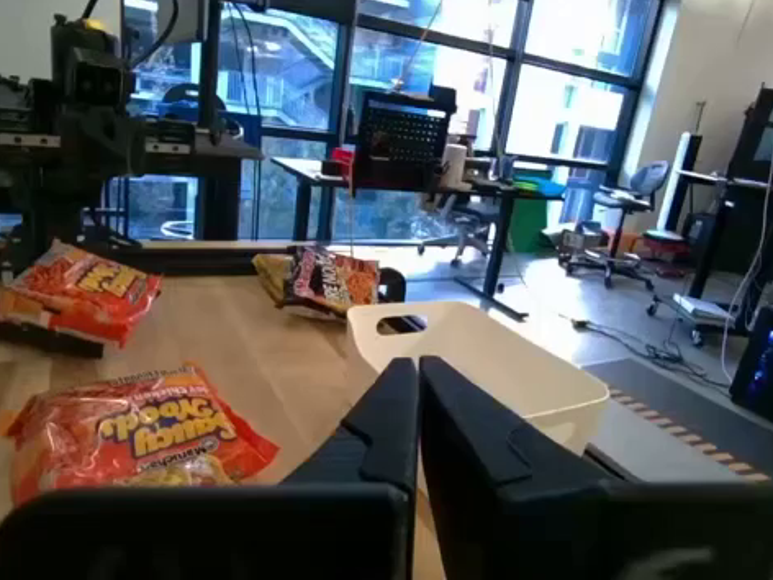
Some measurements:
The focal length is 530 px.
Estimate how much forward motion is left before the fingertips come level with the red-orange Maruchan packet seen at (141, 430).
Something like 7.4 inches.
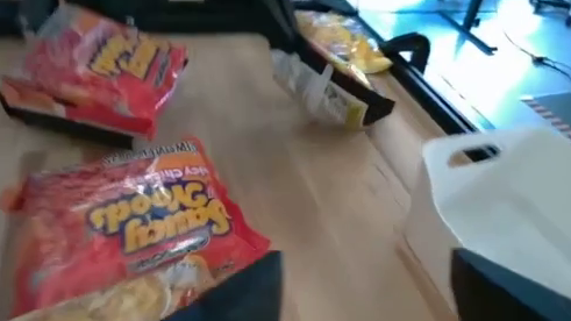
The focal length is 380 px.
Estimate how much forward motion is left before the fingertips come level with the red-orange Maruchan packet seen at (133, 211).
Something like 5.2 inches.
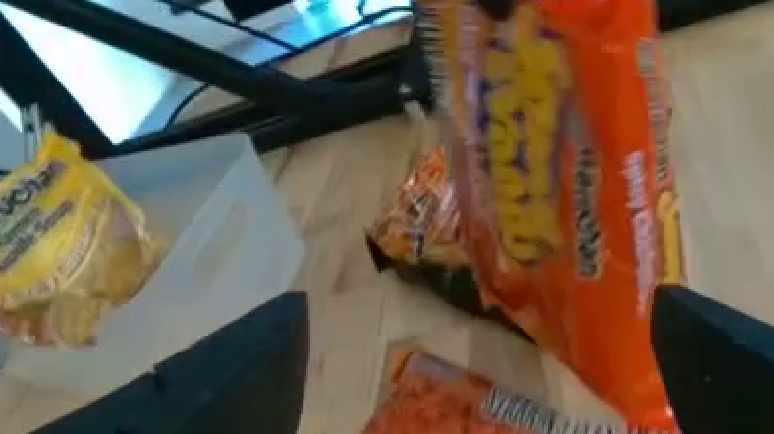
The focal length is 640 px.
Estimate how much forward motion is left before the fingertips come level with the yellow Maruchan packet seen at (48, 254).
Something like 10.3 inches.
